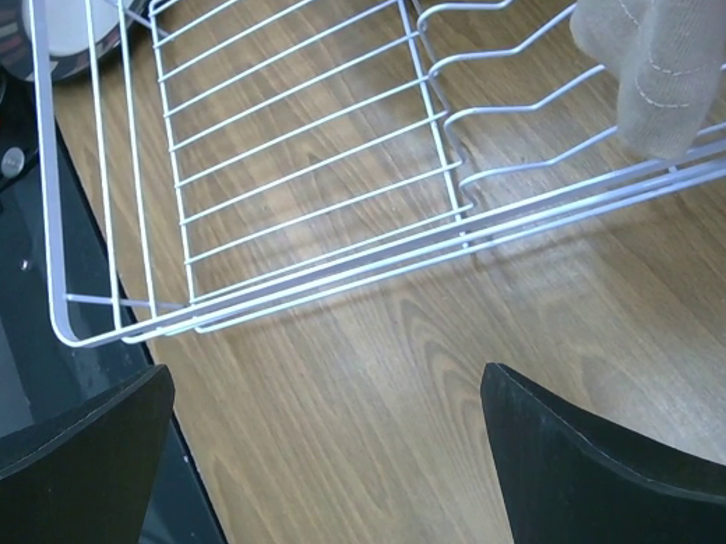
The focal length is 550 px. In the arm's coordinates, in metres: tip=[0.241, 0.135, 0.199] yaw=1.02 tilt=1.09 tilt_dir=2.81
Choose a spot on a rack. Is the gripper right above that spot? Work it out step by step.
Rack: pixel (334, 148)
Going straight down, the gripper lands at: (460, 391)
Error right in the picture ≈ -0.076 m
Error up in the picture ≈ 0.164 m
Picture right, in the arm's axes = (cos(yaw), sin(yaw)) = (cos(1.02), sin(1.02)) = (0.523, 0.852)
Picture up, in the arm's axes = (-sin(yaw), cos(yaw)) = (-0.852, 0.523)
Move = error right × picture right + error up × picture up = -0.076 × (0.523, 0.852) + 0.164 × (-0.852, 0.523) = (-0.179, 0.021) m
New position = tip + move = (0.241, 0.135) + (-0.179, 0.021) = (0.062, 0.156) m
Length of the move = √((-0.179)² + 0.021²) = 0.180 m
Lined up (within 0.02 m)? 0.180 ≥ 0.02, so no
